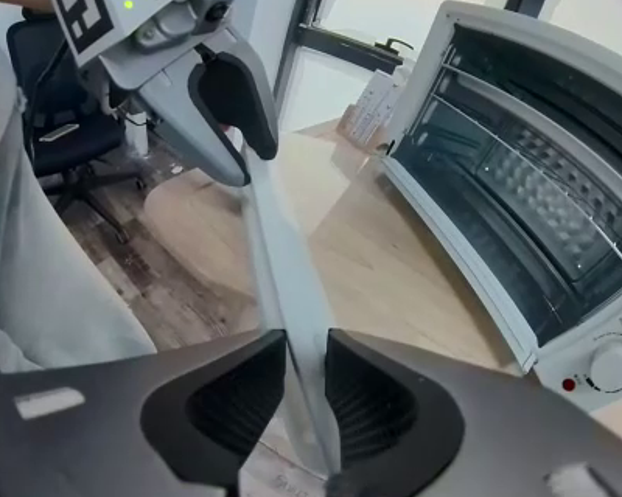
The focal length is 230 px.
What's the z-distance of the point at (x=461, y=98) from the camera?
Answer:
27.5 cm
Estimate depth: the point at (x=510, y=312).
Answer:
20.1 cm
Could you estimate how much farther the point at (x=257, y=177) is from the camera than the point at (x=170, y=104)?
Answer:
7.0 cm
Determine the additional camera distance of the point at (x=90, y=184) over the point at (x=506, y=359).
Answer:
67.6 cm
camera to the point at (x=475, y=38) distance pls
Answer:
18.2 cm
